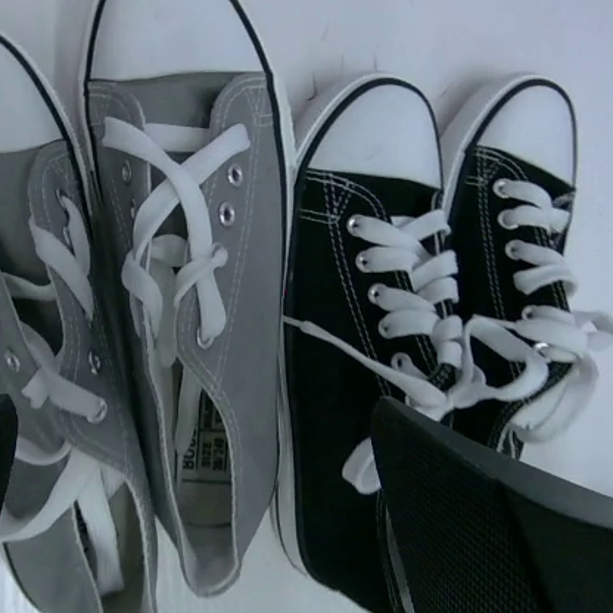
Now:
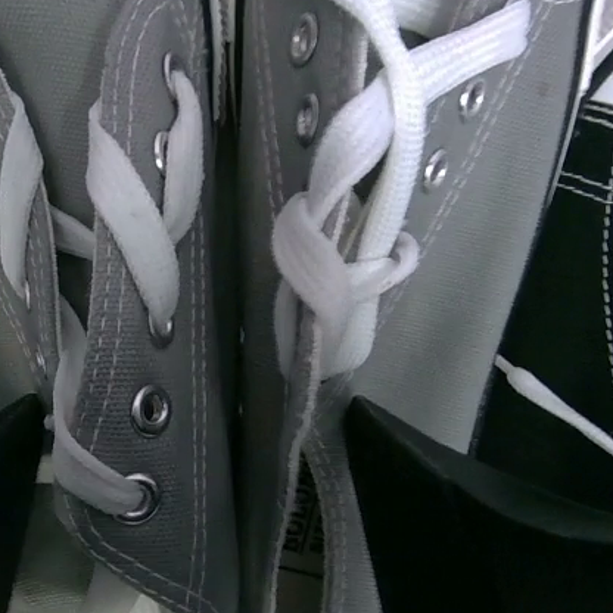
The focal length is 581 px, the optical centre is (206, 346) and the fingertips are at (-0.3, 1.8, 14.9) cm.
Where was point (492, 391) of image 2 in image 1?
[295, 339]
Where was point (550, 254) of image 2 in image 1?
[305, 256]
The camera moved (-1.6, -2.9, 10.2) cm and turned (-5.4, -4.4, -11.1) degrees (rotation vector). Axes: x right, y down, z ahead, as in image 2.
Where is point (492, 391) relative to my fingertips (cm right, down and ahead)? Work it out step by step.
Same point in image 1: (295, 339)
Lens distortion: small
With the camera's turn undone = (295, 339) rotated by (5.4, 4.4, 11.1) degrees = (347, 306)
Disparity in x = 347 - 492 = -145 px
Pixels from centre = 347 - 206 = 141 px
Depth = (focal length · move right - pixels from centre · move ahead) / disparity = (581 · (-1.6) - 141 · 10.2) / (-145) = (-929.6 - 1438.2) / (-145) = -2367.8 / (-145) = 16.3 cm
Right of the camera = (x - centre x) · depth / focal length = (492 - 206) · 16.3 / 581 = 8.0 cm
Down from the camera = (y - centre y) · depth / focal length = (391 - 346) · 16.3 / 581 = 1.3 cm
Offset = (right, down, depth) - fingertips = (8.0, 1.3, 16.3) - (-0.3, 1.8, 14.9) = (8.3, -0.5, 1.4) cm
Between the fingers? no
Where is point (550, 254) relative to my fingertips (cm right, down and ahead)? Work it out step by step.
Same point in image 1: (305, 256)
Lens distortion: small
With the camera's turn undone = (305, 256) rotated by (5.4, 4.4, 11.1) degrees = (375, 223)
Disparity in x = 375 - 550 = -175 px
Pixels from centre = 375 - 206 = 169 px
Depth = (focal length · move right - pixels from centre · move ahead) / disparity = (581 · (-1.6) - 169 · 10.2) / (-175) = (-929.6 - 1723.8) / (-175) = -2653.4 / (-175) = 15.2 cm
Right of the camera ≈ 9.2 cm
Down from the camera ≈ -2.4 cm
Offset = (right, down, depth) - fingertips = (9.2, -2.4, 15.2) - (-0.3, 1.8, 14.9) = (9.5, -4.2, 0.3) cm
Between the fingers? no
